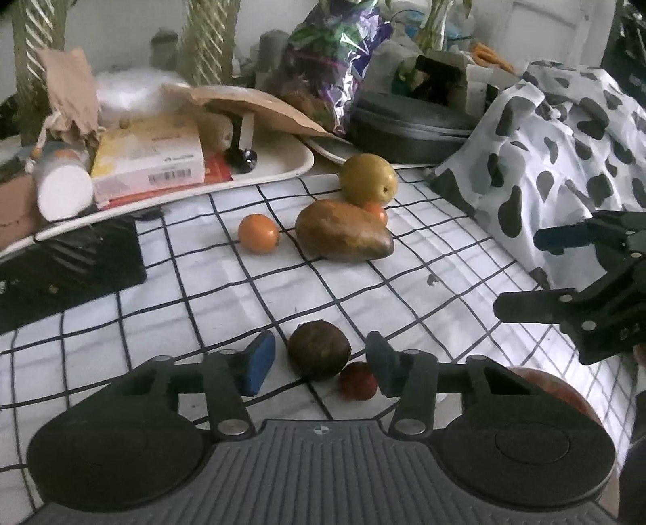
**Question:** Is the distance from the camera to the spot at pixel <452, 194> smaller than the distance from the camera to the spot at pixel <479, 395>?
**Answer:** nope

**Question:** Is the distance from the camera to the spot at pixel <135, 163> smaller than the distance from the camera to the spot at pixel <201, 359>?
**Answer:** nope

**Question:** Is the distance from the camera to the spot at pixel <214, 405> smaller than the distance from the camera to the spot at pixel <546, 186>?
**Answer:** yep

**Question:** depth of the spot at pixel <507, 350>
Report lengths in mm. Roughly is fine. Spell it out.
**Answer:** one hundred ninety-six millimetres

